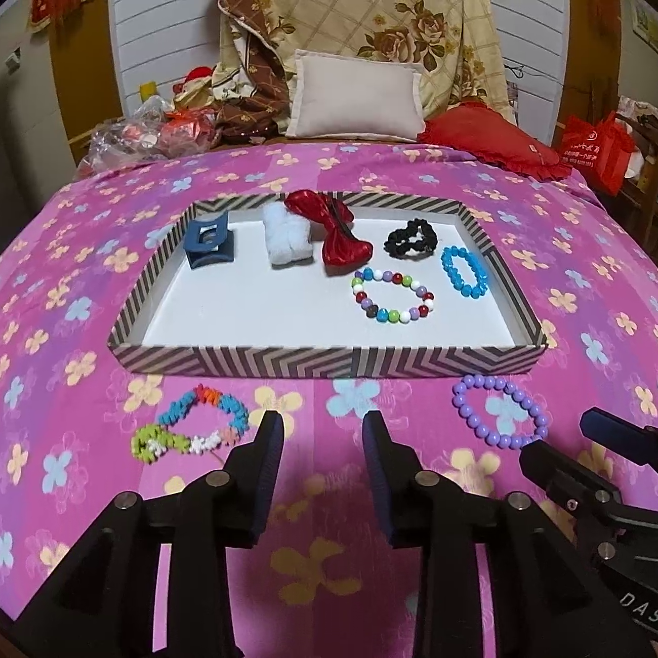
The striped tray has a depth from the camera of 19.7 cm.
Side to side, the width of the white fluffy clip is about 4.3 cm.
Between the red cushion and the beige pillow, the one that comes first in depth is the red cushion.
